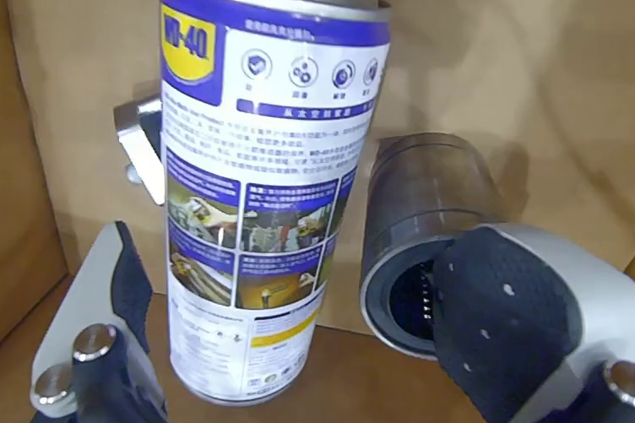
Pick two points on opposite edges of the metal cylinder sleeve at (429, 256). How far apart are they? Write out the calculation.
True span ≈ 8.1 cm
Endpoints: (418, 357), (443, 134)
Span in pixels = sqrt((443 - 418)^2 + (357 - 134)^2) = 224 px
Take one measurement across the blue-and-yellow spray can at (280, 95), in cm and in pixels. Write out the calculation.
True span ≈ 5.8 cm
Endpoints: (161, 91), (377, 100)
Span in pixels = sqrt((377 - 161)^2 + (100 - 91)^2) = 216 px
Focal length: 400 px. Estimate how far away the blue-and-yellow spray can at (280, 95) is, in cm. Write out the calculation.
Distance = focal length * true span / span in pixels = 400 * 5.8 / 216 = 10.7 cm
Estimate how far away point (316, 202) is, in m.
0.116
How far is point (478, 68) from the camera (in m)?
0.147
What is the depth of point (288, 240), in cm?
11.9
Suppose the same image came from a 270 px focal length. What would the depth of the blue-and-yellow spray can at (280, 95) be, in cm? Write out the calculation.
Distance = focal length * true span / span in pixels = 270 * 5.8 / 216 = 7.2 cm
